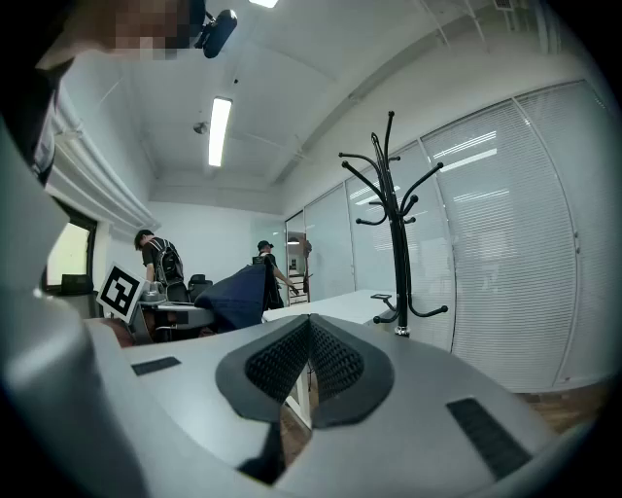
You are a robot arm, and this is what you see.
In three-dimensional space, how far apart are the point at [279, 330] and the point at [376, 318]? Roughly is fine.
0.37 m.
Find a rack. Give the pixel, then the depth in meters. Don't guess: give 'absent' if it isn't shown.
[394, 229], 0.44 m
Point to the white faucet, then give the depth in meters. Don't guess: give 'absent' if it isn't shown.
absent
